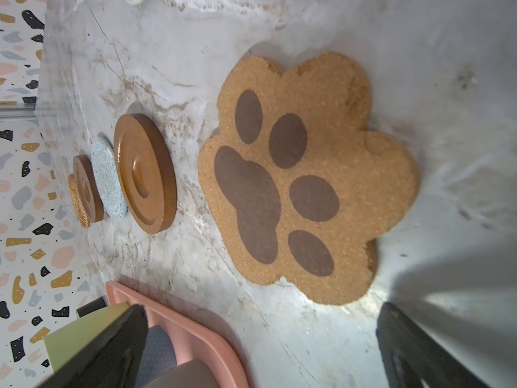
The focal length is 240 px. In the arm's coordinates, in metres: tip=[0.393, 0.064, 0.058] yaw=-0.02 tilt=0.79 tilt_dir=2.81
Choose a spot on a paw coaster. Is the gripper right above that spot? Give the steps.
Paw coaster: at (310, 184)
Spot straight below the gripper: (306, 276)
Gap right in the picture ~ 0.000 m
Gap up in the picture ~ 0.045 m
Picture right, in the arm's axes = (cos(yaw), sin(yaw)) = (cos(-0.02), sin(-0.02)) = (1.000, -0.020)
Picture up, in the arm's axes = (-sin(yaw), cos(yaw)) = (0.020, 1.000)
Move = gap right * picture right + gap up * picture up = 0.000 * (1.000, -0.020) + 0.045 * (0.020, 1.000) = (0.001, 0.045) m
Target = tip + move = (0.393, 0.064) + (0.001, 0.045) = (0.394, 0.109) m
Length of the move = sqrt(0.001**2 + 0.045**2) = 0.045 m
Lined up (within 0.02 m)? 0.045 >= 0.02, so no
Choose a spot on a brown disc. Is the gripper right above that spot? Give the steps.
Brown disc: at (145, 172)
Spot straight below the gripper: (306, 276)
Gap right in the picture ~ -0.172 m
Gap up in the picture ~ 0.025 m
Picture right, in the arm's axes = (cos(yaw), sin(yaw)) = (cos(-0.02), sin(-0.02)) = (1.000, -0.020)
Picture up, in the arm's axes = (-sin(yaw), cos(yaw)) = (0.020, 1.000)
Move = gap right * picture right + gap up * picture up = -0.172 * (1.000, -0.020) + 0.025 * (0.020, 1.000) = (-0.171, 0.028) m
Target = tip + move = (0.393, 0.064) + (-0.171, 0.028) = (0.222, 0.092) m
Length of the move = sqrt((-0.171)**2 + 0.028**2) = 0.173 m
Lined up (within 0.02 m)? 0.173 >= 0.02, so no
